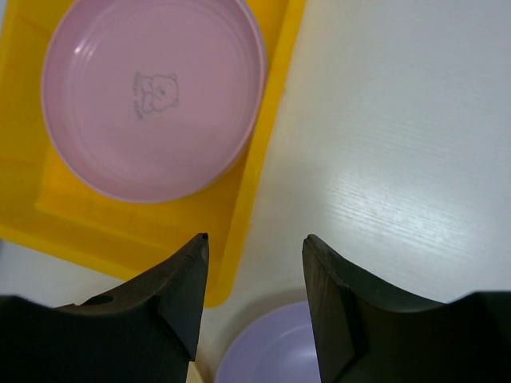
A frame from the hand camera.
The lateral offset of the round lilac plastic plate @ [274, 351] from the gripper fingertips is 14 mm to the right.
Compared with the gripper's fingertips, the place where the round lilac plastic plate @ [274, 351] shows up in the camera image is lower.
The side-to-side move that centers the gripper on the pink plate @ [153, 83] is 89 mm to the left.
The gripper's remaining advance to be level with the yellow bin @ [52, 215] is 112 mm.
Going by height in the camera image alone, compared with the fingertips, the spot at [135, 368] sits lower.
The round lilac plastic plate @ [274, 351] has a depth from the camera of 283 mm.
